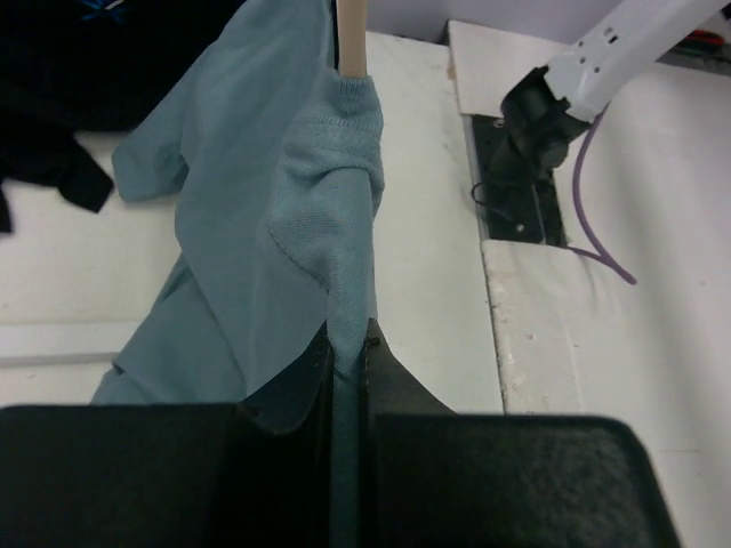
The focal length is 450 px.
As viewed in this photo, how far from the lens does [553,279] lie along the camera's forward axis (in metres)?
0.545

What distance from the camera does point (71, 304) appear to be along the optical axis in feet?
1.363

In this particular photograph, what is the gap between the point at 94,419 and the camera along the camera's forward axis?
3.6cm

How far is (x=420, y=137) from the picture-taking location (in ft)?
1.978

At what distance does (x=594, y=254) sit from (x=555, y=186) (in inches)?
4.33

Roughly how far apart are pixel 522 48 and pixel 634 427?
587 millimetres

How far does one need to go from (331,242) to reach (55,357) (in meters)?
0.376

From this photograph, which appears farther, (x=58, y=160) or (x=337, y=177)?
(x=58, y=160)

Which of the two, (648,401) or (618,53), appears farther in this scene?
(648,401)

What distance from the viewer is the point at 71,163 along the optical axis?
0.459m

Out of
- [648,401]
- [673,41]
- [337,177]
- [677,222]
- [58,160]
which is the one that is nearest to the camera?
[337,177]

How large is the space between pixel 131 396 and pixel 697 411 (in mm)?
604

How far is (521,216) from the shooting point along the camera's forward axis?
0.575m

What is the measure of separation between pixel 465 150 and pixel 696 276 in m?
0.362

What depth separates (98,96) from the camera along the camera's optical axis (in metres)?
0.465

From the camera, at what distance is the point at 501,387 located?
18.75 inches

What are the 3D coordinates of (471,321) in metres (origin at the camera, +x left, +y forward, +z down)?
(-0.111, 0.504, 0.050)

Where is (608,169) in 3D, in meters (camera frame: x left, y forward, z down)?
(-0.348, 0.652, -0.159)

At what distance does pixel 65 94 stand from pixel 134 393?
316 millimetres

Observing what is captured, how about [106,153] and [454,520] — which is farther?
[106,153]

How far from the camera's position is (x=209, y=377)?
1.255ft

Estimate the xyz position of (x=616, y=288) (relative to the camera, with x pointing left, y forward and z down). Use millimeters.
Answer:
(-310, 563, 14)

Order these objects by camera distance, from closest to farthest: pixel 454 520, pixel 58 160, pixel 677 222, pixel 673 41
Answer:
pixel 454 520 < pixel 673 41 < pixel 58 160 < pixel 677 222
